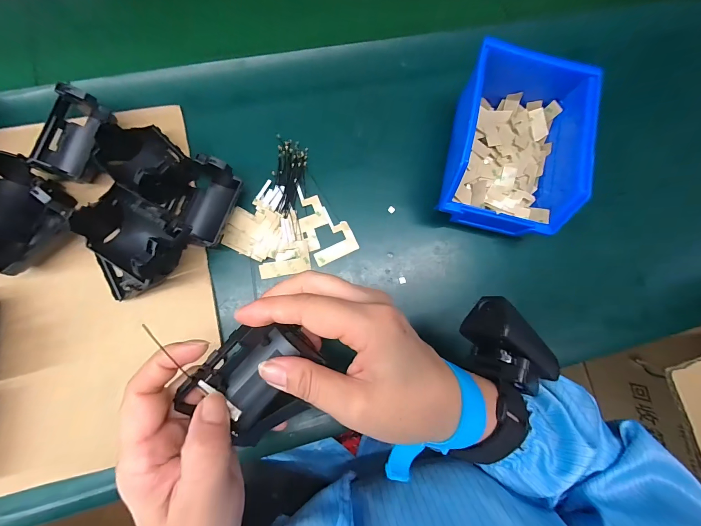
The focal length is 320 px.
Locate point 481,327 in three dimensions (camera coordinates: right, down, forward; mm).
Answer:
(86, 42, 207)

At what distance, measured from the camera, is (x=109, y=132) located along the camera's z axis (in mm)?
259

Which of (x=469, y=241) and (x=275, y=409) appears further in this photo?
(x=469, y=241)

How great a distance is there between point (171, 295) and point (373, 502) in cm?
22.6

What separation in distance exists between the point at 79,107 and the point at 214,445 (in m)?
0.323

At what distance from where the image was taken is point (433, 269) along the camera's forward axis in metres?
0.307

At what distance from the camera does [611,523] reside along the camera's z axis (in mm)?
181

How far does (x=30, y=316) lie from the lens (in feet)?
0.863

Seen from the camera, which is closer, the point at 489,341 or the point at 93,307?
the point at 489,341

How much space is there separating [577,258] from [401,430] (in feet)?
1.026

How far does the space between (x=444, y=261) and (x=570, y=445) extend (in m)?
0.169

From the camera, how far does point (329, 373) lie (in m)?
0.158

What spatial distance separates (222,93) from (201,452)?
1.001 feet

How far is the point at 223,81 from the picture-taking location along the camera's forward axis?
30.6cm

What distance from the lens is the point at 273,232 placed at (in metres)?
0.285

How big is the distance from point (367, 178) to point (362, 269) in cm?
9.1

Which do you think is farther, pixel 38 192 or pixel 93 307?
pixel 93 307

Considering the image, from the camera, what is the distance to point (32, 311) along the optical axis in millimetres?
264

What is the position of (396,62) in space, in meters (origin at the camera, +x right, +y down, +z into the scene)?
(0.048, -0.207, 0.327)

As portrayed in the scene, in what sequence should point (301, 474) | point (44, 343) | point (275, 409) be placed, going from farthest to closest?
point (301, 474)
point (44, 343)
point (275, 409)

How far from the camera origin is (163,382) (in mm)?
164

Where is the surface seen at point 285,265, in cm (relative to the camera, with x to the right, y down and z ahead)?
(-5.9, 0.2, 28.7)

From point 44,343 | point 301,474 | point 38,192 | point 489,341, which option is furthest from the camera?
point 301,474
